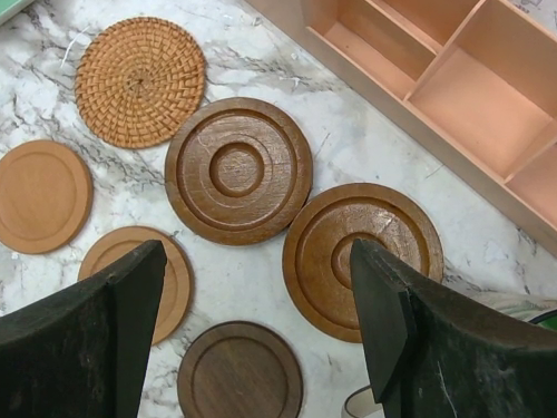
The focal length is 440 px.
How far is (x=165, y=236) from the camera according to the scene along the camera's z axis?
325mm

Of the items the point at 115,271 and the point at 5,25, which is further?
the point at 5,25

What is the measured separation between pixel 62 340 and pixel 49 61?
0.348 meters

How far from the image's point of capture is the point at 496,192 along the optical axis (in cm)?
27.9

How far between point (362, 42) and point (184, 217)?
0.181 m

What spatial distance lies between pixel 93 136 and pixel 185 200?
9.7 cm

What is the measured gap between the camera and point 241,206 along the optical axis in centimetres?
31.7

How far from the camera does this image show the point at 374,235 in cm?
30.5

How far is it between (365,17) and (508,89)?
0.345 ft

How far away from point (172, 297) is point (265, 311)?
69mm

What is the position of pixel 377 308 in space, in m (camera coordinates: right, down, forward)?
(0.025, 0.025, 0.114)

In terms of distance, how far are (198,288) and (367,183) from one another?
144mm

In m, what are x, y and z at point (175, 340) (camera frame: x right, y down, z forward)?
(-0.076, 0.096, 0.324)

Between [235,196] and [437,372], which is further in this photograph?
[235,196]

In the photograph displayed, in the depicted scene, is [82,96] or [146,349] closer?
[146,349]

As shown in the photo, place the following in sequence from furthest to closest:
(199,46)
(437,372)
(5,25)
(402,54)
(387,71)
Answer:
1. (5,25)
2. (199,46)
3. (387,71)
4. (402,54)
5. (437,372)

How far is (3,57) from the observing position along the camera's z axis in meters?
0.361

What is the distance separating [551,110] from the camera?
0.898 feet

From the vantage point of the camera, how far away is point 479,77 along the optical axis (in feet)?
0.941

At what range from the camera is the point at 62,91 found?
0.352 m

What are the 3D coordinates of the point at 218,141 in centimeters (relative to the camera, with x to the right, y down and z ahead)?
(-4.4, -5.0, 32.3)

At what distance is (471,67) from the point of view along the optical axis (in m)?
0.287

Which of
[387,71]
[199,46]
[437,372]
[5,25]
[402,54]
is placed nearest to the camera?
[437,372]
